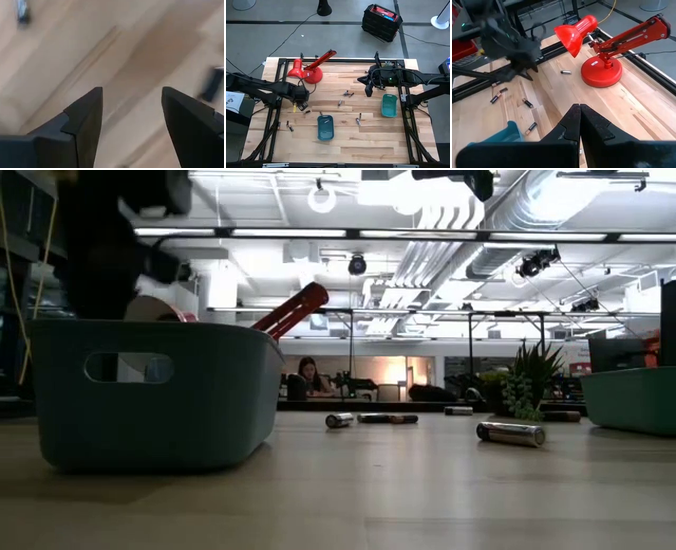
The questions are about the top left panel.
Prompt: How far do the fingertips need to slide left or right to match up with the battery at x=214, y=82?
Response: 79 millimeters right, approximately.

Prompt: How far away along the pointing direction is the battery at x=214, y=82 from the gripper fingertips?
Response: Close to 64 millimeters.

